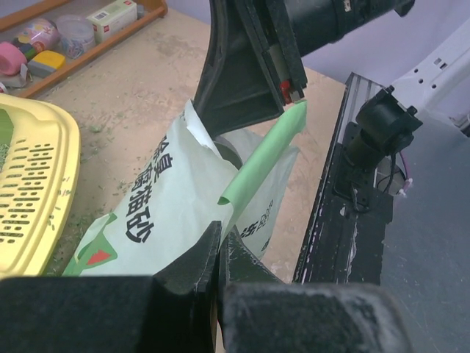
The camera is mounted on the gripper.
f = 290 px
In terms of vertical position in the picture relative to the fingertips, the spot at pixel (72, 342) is further down.
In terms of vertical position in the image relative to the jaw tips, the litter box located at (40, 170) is further up.
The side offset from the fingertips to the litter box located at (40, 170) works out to 20.6 cm to the left.
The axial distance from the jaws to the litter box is 13.3 cm.
